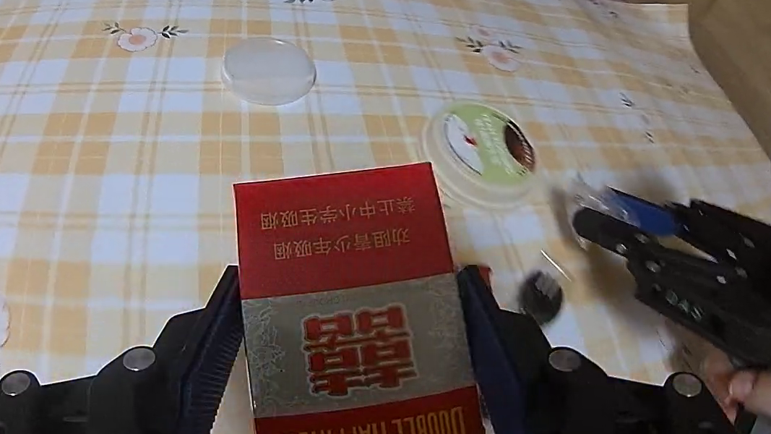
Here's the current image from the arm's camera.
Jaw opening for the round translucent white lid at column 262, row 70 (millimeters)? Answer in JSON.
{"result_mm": 65}
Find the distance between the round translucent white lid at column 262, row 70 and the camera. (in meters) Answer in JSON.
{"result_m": 0.30}
